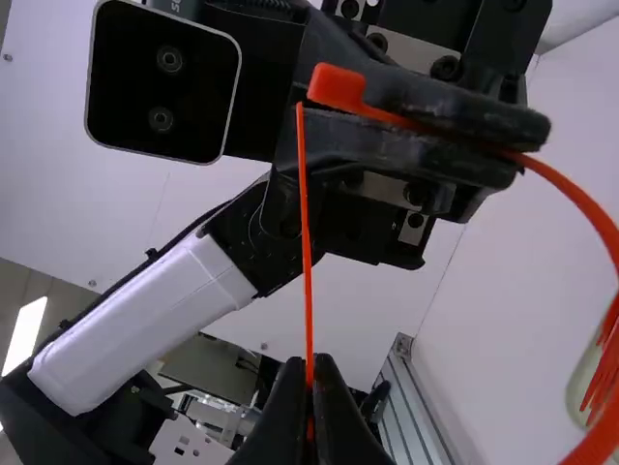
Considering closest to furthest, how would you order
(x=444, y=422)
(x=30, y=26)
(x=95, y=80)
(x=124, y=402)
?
(x=95, y=80) < (x=124, y=402) < (x=444, y=422) < (x=30, y=26)

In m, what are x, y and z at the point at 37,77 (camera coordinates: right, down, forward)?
(-0.524, -0.306, 0.720)

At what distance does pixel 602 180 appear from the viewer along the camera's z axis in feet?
1.477

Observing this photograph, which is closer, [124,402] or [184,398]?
[124,402]

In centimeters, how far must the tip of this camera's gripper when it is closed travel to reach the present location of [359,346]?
73.8

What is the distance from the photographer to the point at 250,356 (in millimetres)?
1787

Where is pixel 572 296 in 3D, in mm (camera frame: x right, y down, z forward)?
(298, 68, 428)

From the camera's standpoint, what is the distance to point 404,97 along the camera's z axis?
2.23 inches

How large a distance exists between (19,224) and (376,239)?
34.53 inches

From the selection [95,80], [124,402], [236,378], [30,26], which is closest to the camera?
[95,80]

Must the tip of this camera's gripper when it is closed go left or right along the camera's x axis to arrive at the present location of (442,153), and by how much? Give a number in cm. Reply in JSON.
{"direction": "right", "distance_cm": 1.7}

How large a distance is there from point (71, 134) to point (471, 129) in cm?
86.3

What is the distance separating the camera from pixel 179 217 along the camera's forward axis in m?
0.760

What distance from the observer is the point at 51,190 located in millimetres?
753

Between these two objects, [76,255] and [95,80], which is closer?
[95,80]

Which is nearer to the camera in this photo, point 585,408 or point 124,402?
point 124,402

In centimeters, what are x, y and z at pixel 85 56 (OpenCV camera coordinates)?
(-42.8, -34.2, 71.3)

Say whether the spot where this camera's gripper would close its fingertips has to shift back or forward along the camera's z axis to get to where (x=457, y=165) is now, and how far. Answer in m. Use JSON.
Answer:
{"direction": "back", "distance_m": 0.042}

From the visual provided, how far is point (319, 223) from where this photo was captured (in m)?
0.138

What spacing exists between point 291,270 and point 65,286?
10.589 ft

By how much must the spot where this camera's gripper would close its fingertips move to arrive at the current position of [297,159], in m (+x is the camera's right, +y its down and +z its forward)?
(-0.004, -0.056, 0.008)

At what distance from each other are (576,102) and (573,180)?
0.143 metres

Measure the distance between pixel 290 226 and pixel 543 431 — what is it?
16.59 inches

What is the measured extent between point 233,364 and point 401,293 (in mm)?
1135

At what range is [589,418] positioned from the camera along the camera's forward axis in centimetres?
35.1

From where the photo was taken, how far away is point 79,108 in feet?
2.387

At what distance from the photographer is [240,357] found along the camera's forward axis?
1.751m
